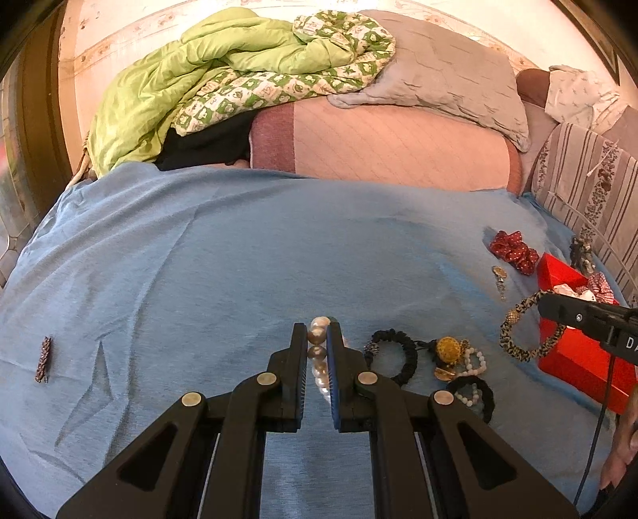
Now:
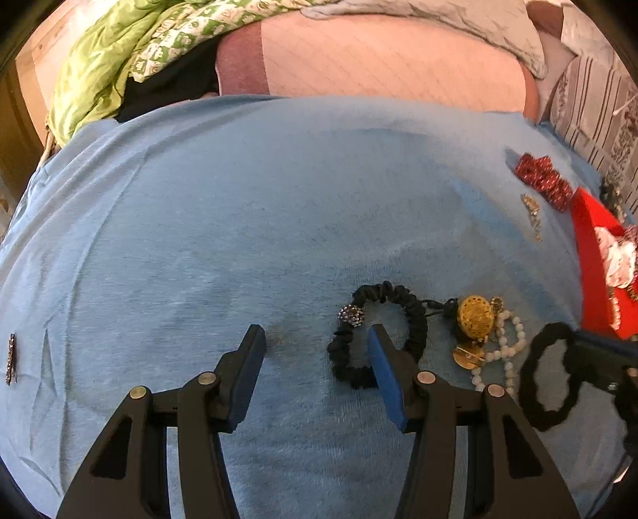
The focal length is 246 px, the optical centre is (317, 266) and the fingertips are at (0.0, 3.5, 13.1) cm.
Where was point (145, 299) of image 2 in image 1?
[219, 331]
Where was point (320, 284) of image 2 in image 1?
[353, 329]
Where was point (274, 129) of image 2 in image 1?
[307, 211]
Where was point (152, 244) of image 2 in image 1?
[219, 291]
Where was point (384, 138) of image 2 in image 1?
[390, 225]
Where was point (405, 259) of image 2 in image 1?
[405, 315]
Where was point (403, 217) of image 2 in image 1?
[403, 288]
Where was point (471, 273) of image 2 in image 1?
[448, 324]
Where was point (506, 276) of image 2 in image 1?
[474, 326]
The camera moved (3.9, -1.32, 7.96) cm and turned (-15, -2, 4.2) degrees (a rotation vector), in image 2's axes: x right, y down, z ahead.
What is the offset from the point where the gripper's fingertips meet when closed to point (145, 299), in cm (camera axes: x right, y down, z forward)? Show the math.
In image 1: (219, 331)
Lens distortion: too large to triangulate
Estimated depth ~ 13.7 cm
Right of the camera ~ -11.8 cm
Down from the camera ~ 2.3 cm
From the fingertips = (right, down, depth) - fingertips = (-11.8, 2.3, 13.7) - (0.0, 3.5, 13.1) = (-11.8, -1.2, 0.6) cm
Between the fingers? no
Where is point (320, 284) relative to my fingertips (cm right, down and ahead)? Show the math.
In image 1: (353, 329)
Lens distortion: small
Corrected for the turn = (353, 329) rotated by (15, 2, -4.2) degrees = (363, 260)
Shift in x = 363 - 320 = 43 px
Pixels from centre = 363 - 317 = 46 px
Depth = (focal length * move right - pixels from centre * move ahead) / shift = (246 * 3.9 - 46 * 7.96) / 43 = (959.4 - 366.16) / 43 = 593.24 / 43 = 13.8 cm
Right of the camera = (x - centre x) * depth / focal length = (320 - 317) * 13.8 / 246 = 0.2 cm
Down from the camera = (y - centre y) * depth / focal length = (284 - 266) * 13.8 / 246 = 1.0 cm
From the fingertips = (right, down, depth) - fingertips = (0.2, 1.0, 13.8) - (0.0, 3.5, 13.1) = (0.2, -2.5, 0.7) cm
Between the fingers? no
